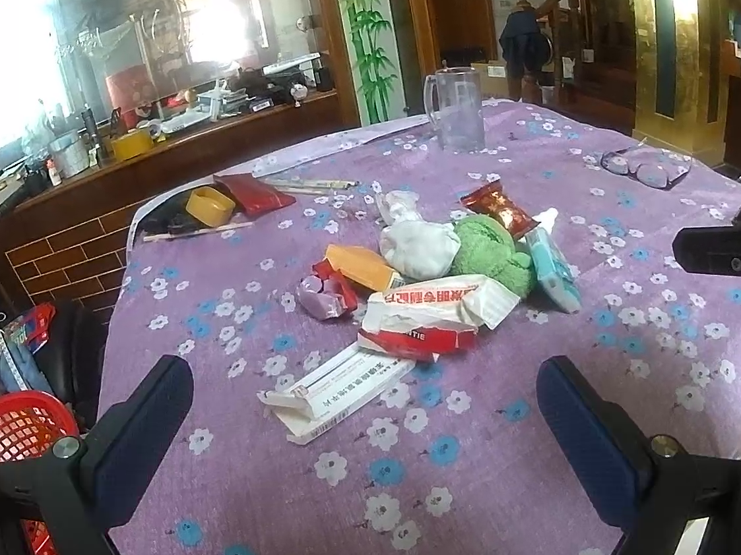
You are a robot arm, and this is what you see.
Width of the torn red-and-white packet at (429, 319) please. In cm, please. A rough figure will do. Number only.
6

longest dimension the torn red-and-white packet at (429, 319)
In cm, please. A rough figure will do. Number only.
13

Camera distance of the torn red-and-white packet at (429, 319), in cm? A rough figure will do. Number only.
30

